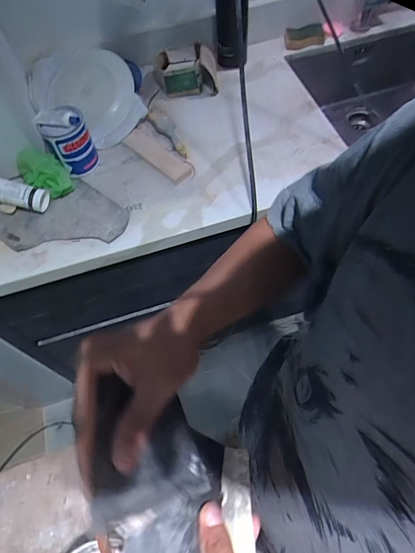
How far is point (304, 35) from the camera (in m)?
1.056
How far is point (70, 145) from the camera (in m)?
0.801
